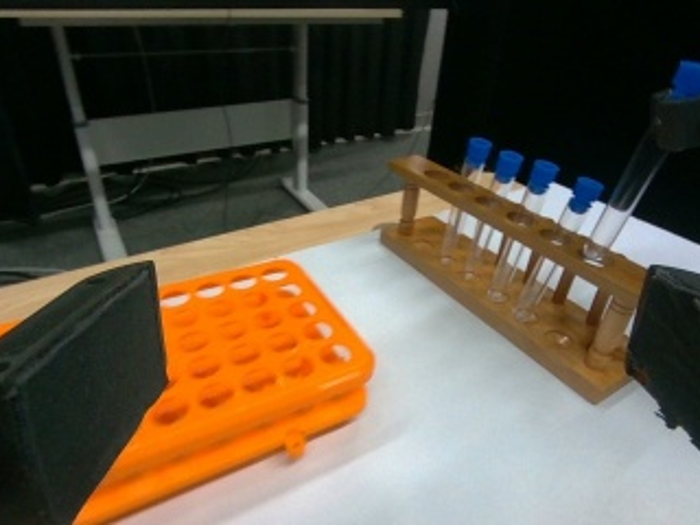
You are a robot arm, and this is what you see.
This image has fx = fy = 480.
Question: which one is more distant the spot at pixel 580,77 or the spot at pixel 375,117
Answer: spot at pixel 375,117

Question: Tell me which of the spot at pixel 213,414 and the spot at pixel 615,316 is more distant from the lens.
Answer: spot at pixel 615,316

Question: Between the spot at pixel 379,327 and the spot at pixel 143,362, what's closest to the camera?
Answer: spot at pixel 143,362

